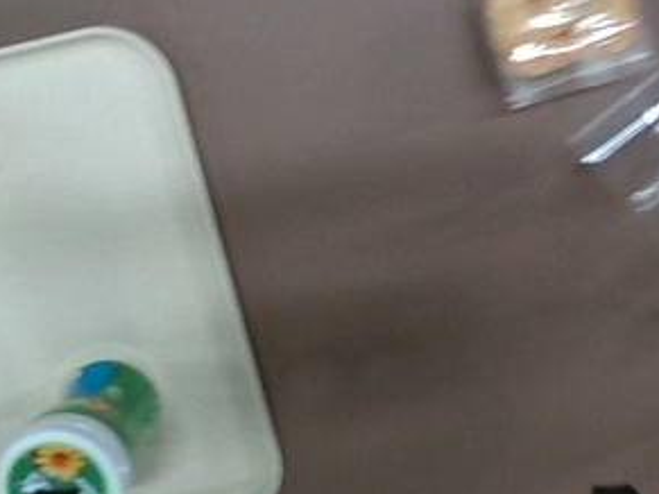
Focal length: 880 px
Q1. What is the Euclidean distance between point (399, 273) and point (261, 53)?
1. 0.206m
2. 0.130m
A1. 2.

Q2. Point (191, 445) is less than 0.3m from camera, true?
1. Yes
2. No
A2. 2.

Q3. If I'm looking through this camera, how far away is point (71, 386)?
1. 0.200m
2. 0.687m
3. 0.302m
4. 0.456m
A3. 4.

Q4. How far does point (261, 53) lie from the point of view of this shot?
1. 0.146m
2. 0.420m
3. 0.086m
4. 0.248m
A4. 2.

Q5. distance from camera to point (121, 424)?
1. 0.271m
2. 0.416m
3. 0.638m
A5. 2.

